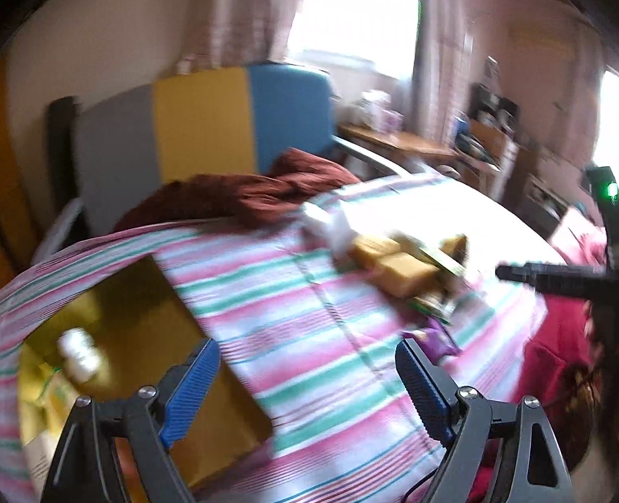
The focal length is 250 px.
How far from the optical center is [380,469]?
155 mm

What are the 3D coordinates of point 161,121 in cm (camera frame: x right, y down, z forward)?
(-54.4, -49.7, 72.3)

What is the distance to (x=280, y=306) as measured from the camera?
0.309m

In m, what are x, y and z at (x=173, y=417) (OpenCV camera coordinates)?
(-0.045, 0.053, 0.059)

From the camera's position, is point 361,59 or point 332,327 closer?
point 332,327

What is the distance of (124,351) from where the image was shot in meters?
0.231

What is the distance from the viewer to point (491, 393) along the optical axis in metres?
0.203

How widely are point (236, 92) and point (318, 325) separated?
958 millimetres

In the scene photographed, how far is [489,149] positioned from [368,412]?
2276mm

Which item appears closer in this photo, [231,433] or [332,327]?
[231,433]

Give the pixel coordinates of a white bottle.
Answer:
[79,354]

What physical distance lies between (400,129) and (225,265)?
1.619 metres

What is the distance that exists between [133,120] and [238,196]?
68.5cm

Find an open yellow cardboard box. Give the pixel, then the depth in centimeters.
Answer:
[147, 336], 25.4 centimeters

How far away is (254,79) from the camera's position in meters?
0.845

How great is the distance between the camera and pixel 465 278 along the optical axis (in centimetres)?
30.8

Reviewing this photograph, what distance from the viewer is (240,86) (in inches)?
32.59

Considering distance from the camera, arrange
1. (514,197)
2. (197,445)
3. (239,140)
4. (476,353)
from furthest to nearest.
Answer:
(514,197) > (239,140) > (476,353) > (197,445)

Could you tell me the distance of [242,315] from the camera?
29.4 cm
